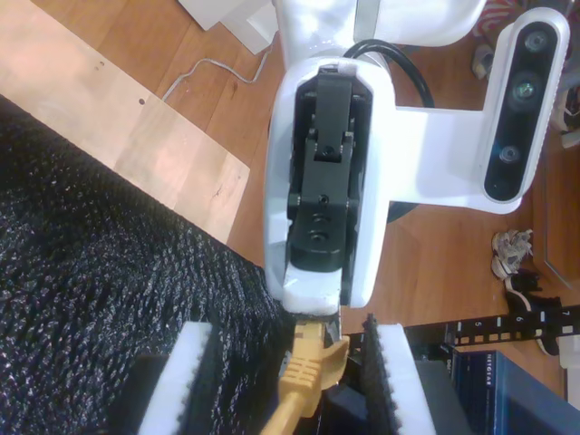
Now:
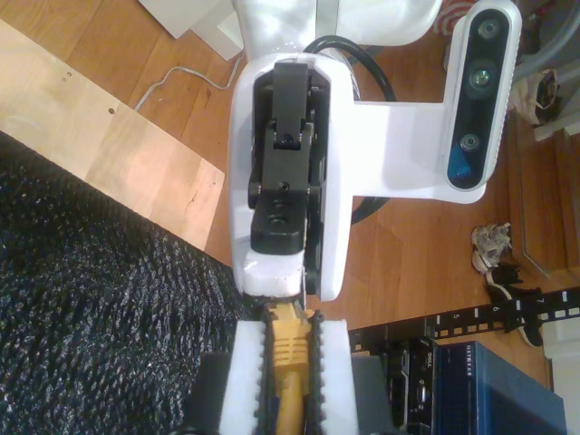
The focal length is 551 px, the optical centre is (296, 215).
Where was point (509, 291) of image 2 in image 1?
[528, 299]
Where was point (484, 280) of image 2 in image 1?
[503, 286]
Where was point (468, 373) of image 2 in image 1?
[488, 382]
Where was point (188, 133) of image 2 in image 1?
[213, 125]
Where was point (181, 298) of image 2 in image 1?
[203, 291]
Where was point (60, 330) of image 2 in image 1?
[83, 317]
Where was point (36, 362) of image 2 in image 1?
[58, 347]
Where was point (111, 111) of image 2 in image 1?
[141, 101]
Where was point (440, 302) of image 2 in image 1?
[457, 306]
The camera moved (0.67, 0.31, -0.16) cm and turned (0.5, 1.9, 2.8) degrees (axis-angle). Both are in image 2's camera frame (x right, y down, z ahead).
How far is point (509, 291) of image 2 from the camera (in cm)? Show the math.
Match in image 1: (528, 299)
Lens distortion: small
With the camera's turn undone = (528, 299) rotated by (-0.5, -1.9, -2.8) degrees = (511, 292)
Shift in x = 511 - 509 = 2 px, too small to triangulate
Depth ~ 393.6 cm
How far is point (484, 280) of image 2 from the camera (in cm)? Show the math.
Match in image 1: (503, 286)
Lens distortion: small
With the camera's turn undone = (503, 286) rotated by (-0.5, -1.9, -2.8) degrees = (486, 280)
Shift in x = 486 - 484 = 2 px, too small to triangulate
Depth ~ 375.7 cm
